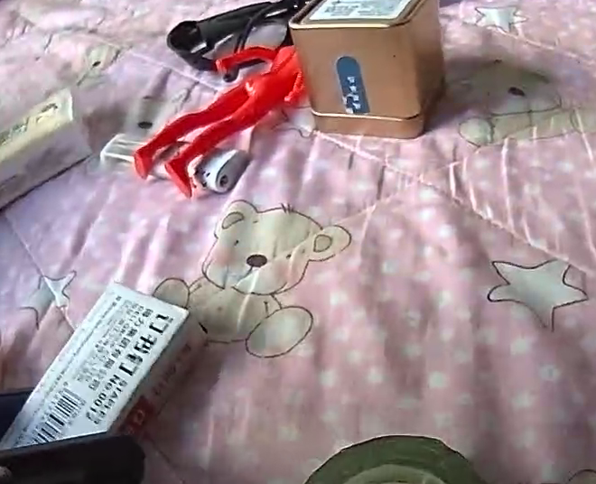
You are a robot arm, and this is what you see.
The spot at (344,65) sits twenty centimetres from the camera.
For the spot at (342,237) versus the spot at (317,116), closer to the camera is the spot at (342,237).
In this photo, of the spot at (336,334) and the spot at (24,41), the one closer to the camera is the spot at (336,334).
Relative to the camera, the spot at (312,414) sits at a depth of fourteen centimetres.
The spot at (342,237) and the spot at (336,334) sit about four centimetres from each other.
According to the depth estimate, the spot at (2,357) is nineteen centimetres from the camera.
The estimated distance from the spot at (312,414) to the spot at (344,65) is thirteen centimetres.
